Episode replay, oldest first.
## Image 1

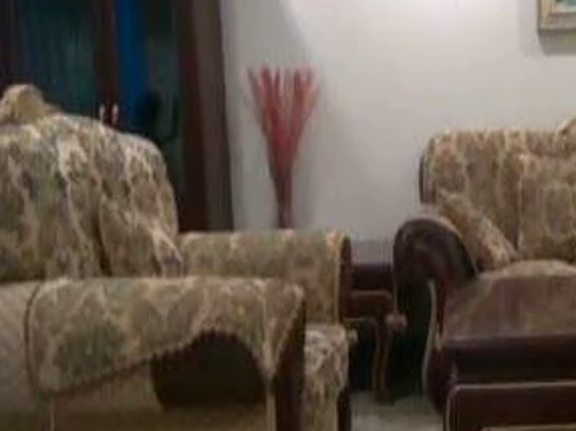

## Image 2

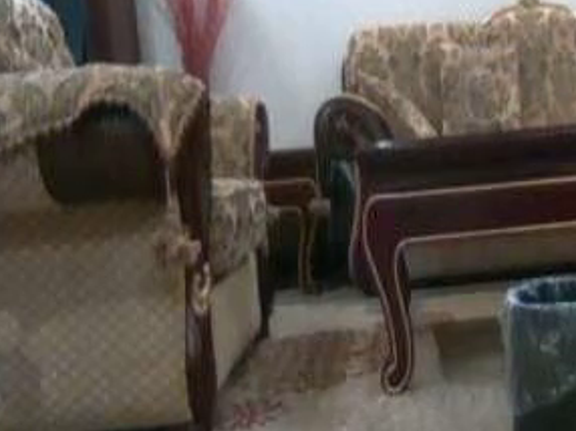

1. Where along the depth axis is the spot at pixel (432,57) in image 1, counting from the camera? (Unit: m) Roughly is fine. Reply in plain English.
The camera sees the spot at pixel (432,57) in image 1 at a depth of 3.6 m.
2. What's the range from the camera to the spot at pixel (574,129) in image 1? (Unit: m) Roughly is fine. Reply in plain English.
From the lens, the spot at pixel (574,129) in image 1 is about 3.2 m away.
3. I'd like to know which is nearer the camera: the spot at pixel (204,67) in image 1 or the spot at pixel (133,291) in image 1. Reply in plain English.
The spot at pixel (204,67) in image 1 and the spot at pixel (133,291) in image 1 differ in depth, and the closer of them is the spot at pixel (133,291) in image 1.
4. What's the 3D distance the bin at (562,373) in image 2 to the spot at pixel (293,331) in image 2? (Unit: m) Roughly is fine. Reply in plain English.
The bin at (562,373) in image 2 and the spot at pixel (293,331) in image 2 are 1.4 m apart.
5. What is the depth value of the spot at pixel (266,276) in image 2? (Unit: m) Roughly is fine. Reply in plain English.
The distance from the camera to the spot at pixel (266,276) in image 2 is 2.4 m.
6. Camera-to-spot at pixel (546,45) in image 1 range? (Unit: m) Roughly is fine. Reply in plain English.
In camera coordinates, the spot at pixel (546,45) in image 1 has a depth of 3.4 m.
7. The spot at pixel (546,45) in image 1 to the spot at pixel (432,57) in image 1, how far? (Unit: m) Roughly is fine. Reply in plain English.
Straight-line distance, the spot at pixel (546,45) in image 1 to the spot at pixel (432,57) in image 1: 0.6 m.
